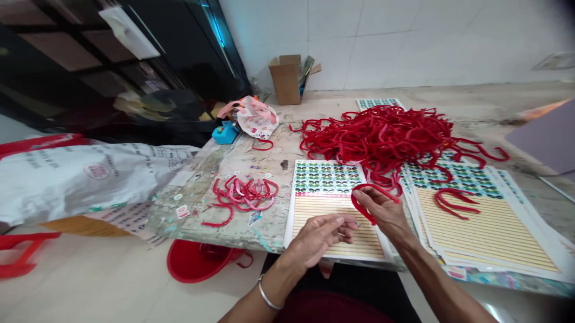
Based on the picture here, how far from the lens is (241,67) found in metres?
0.891

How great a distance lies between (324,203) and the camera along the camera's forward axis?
386 millimetres

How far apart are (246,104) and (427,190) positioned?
2.584 ft

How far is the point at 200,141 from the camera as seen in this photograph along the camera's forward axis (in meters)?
0.932

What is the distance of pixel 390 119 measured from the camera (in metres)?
0.516

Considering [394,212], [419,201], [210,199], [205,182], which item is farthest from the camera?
[205,182]

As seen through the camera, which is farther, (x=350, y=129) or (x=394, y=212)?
(x=350, y=129)

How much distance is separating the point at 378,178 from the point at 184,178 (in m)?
0.676

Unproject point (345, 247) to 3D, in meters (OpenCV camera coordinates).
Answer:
(0.120, 0.256, 0.312)

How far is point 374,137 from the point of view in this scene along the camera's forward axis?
0.438m

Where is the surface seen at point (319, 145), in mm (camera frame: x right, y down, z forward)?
(108, -75, 530)

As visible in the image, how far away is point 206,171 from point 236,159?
12.3 centimetres

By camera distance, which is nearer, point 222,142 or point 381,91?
point 222,142

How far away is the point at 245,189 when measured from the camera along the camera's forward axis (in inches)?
17.03

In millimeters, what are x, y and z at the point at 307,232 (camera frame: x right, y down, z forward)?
(29, 162, 238)

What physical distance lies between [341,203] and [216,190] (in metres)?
0.390

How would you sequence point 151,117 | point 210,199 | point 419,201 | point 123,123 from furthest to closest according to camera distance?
point 123,123
point 151,117
point 210,199
point 419,201

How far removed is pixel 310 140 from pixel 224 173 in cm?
37.1

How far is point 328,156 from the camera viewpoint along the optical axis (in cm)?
52.4

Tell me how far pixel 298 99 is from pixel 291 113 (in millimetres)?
138

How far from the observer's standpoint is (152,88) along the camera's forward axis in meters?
2.808

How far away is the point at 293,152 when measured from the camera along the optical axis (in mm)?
574
